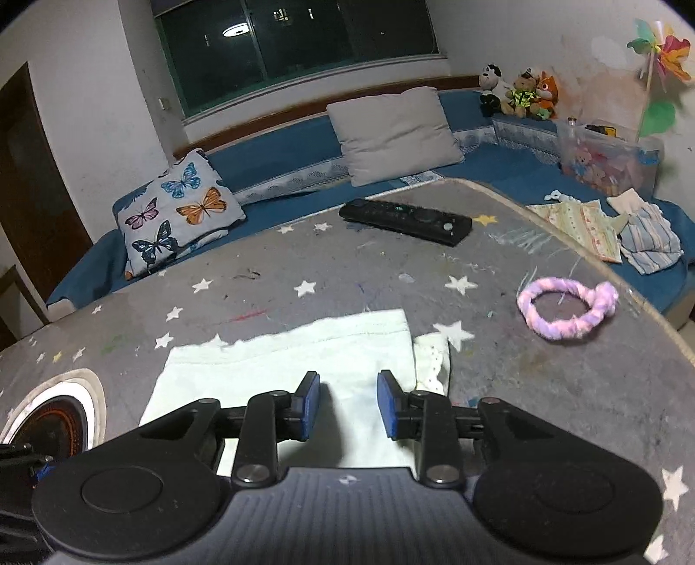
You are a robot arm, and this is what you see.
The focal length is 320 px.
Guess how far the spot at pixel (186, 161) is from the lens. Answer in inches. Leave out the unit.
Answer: 55.3
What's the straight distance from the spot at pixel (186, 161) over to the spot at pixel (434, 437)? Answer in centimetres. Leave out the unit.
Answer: 175.4
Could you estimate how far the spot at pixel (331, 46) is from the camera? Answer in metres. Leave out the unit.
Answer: 1.889
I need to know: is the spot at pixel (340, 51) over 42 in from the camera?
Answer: yes
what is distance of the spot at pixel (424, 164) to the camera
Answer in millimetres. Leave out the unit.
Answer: 1458
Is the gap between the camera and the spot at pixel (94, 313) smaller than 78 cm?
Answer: yes
